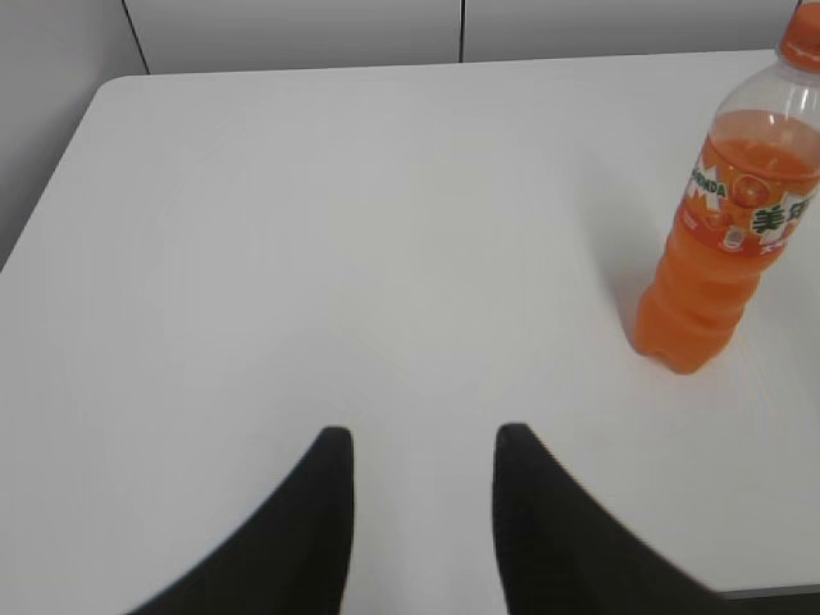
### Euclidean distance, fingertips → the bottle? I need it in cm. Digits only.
26.6

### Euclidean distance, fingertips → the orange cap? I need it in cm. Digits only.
27.2

